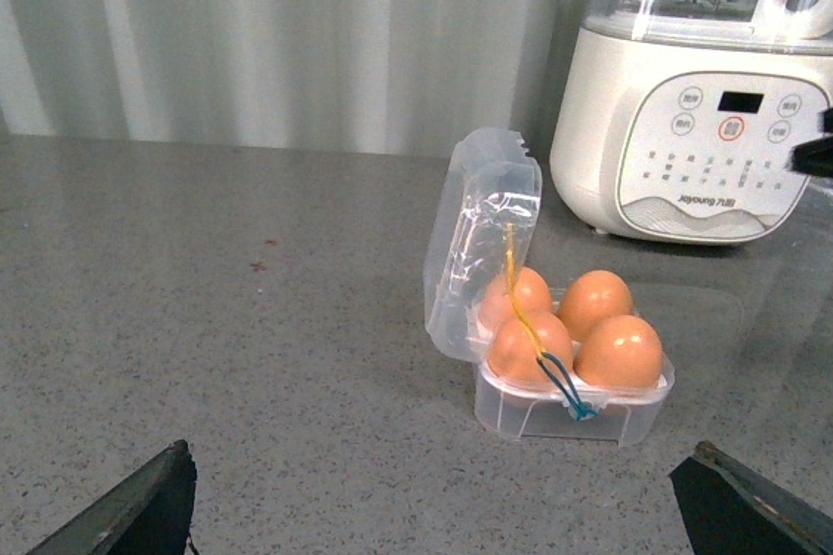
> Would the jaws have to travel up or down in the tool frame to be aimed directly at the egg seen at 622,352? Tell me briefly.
Go down.
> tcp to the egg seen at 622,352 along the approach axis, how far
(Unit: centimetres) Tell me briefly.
Roughly 17.0cm.
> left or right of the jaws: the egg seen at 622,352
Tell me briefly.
The answer is right.
